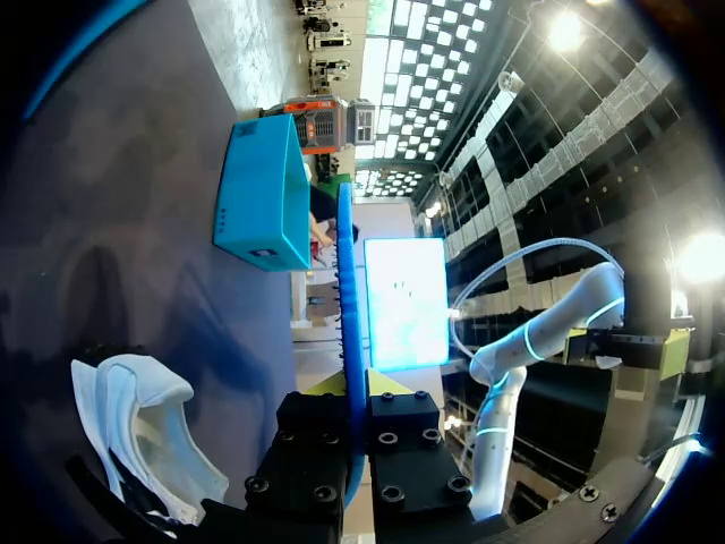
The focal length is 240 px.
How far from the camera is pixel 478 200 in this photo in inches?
237.34

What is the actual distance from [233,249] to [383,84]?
7.03m

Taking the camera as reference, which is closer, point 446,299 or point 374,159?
point 446,299

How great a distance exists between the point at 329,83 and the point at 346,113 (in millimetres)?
4409

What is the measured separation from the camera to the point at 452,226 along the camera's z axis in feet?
23.76

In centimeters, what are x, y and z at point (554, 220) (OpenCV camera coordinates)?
(396.6, -117.0, 360.9)

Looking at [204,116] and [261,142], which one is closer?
[204,116]

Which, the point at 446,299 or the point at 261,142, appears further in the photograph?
the point at 446,299

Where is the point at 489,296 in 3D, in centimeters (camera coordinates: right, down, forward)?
(325.0, 47.0, 539.5)

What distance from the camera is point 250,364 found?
522mm

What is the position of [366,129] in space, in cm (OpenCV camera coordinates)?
(7.8, -194.1, 272.2)

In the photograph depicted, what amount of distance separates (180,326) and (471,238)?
695.3 centimetres

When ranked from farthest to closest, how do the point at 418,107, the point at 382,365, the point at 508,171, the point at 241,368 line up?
the point at 418,107
the point at 508,171
the point at 382,365
the point at 241,368

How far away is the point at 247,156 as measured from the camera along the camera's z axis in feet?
1.33

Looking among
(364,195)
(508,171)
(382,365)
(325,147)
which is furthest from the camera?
(364,195)

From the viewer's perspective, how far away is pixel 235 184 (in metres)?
0.40

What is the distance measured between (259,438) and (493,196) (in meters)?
6.49

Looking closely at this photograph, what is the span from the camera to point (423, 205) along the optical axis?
27.899 feet

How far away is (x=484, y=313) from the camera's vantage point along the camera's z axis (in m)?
5.59

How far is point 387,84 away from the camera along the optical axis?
16.392 feet

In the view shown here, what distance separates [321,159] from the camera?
7270 millimetres

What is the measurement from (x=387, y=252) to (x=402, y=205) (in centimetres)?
114.7

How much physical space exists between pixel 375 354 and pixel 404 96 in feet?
22.62
